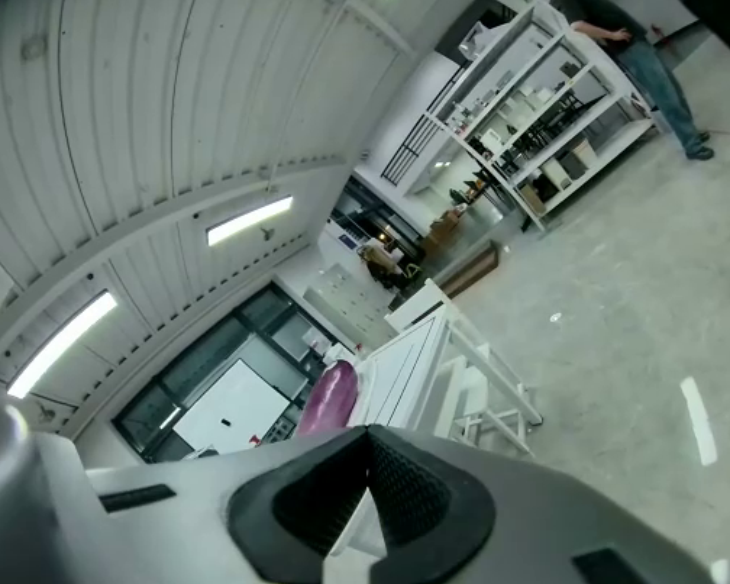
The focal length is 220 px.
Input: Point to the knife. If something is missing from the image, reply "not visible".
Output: not visible
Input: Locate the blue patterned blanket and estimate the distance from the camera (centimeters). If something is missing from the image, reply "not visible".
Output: not visible
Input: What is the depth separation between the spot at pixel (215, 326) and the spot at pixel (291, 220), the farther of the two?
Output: 58 cm
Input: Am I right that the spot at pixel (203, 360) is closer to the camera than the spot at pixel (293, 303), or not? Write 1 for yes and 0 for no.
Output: 1
